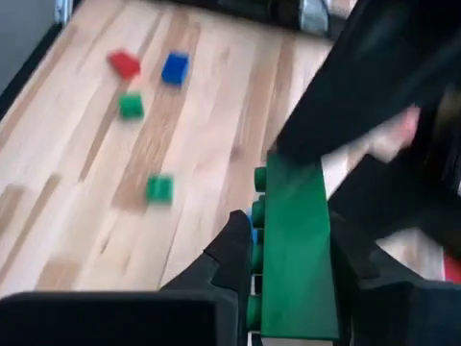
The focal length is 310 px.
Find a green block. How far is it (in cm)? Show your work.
Position in the image: (299, 302)
Endpoints: (264, 246), (329, 247)
Size in pixels = sqrt((329 - 264)^2 + (247 - 246)^2) = 65 px
True size: about 1.7 cm
Distance = focal length * true size / size in pixels = 310 * 1.7 / 65 = 8.1 cm
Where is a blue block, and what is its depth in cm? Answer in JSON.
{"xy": [177, 62], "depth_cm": 48.6}
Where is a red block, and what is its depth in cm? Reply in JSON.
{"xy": [126, 63], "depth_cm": 48.8}
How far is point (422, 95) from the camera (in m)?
0.08
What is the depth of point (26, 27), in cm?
50.2
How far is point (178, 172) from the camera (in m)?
0.43
